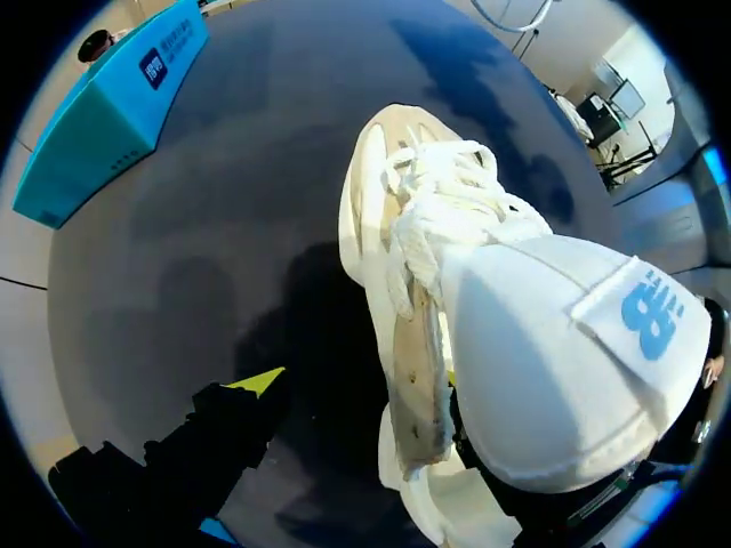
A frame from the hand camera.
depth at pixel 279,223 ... 0.168 metres
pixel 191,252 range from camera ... 0.158 metres
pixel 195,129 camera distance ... 0.175 metres
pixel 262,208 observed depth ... 0.169 metres
